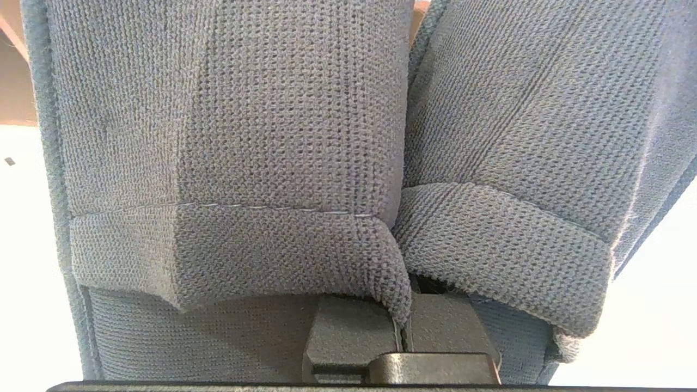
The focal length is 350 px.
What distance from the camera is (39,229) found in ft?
2.523

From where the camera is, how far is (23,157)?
87.1 centimetres

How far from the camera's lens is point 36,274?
0.715 meters

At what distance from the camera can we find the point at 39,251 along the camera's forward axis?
74.2 centimetres
